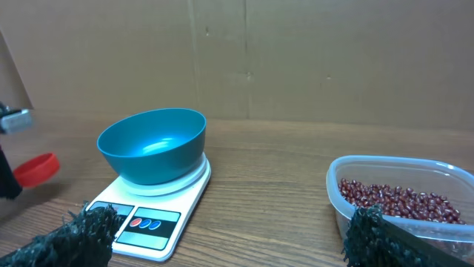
Determine if the white scale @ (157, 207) is positioned left of the end effector. Answer yes or no.
Answer: Yes
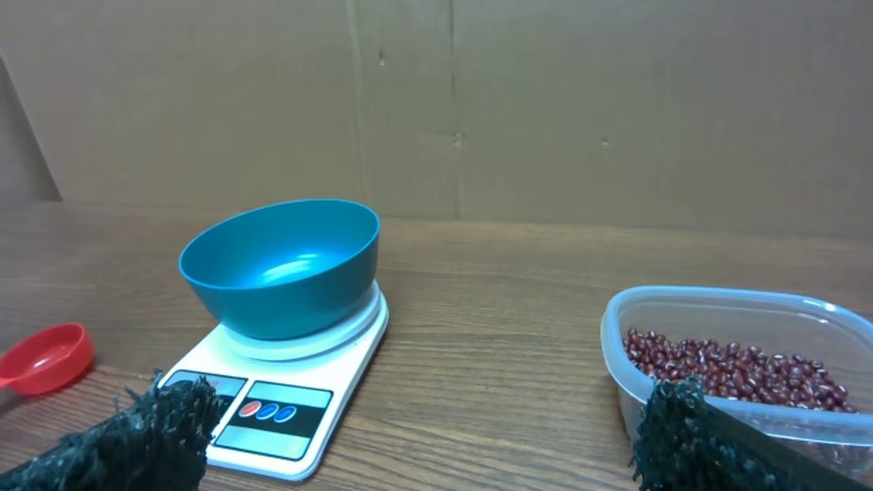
Determine if the red button is positioned left of the end effector. Answer yes or no.
Answer: Yes
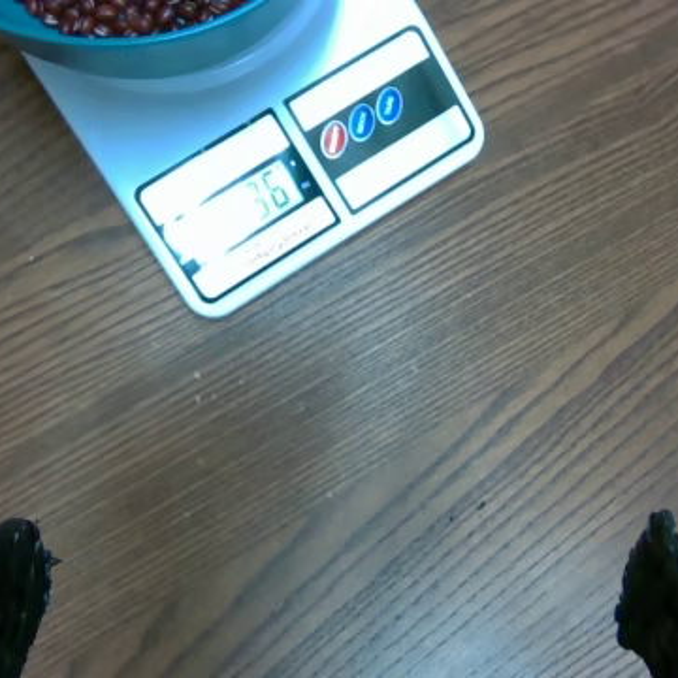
Determine if the blue bowl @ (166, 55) is positioned left of the end effector. Answer yes or no.
Answer: Yes
